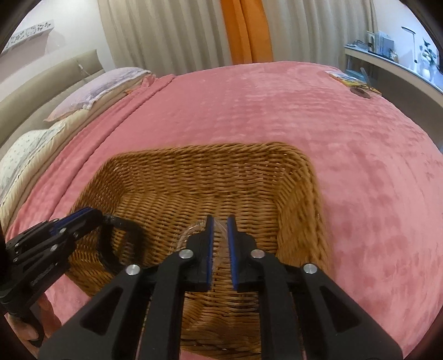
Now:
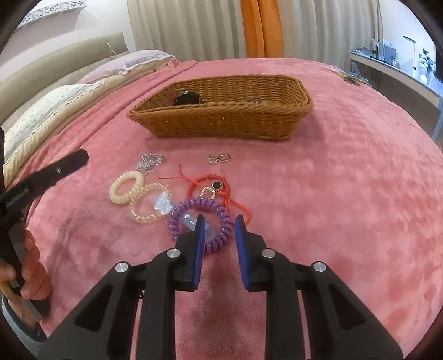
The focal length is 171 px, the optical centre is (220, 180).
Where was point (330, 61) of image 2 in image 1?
[323, 58]
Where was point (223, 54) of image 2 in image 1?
[205, 60]
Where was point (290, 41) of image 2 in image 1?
[278, 40]
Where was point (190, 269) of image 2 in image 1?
on the gripper
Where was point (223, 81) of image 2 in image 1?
[174, 159]
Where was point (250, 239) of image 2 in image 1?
on the gripper
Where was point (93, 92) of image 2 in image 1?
[54, 140]
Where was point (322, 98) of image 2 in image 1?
[339, 156]
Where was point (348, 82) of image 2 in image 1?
[358, 96]
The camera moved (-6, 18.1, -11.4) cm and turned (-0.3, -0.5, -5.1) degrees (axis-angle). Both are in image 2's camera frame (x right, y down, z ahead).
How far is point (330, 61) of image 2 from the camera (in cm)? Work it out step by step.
In image 1: (323, 58)
Lens distortion: too large to triangulate
Estimated depth ≈ 130.1 cm
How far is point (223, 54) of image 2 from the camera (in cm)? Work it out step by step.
In image 1: (205, 60)
Lens distortion: too large to triangulate
Estimated depth ≈ 156.4 cm
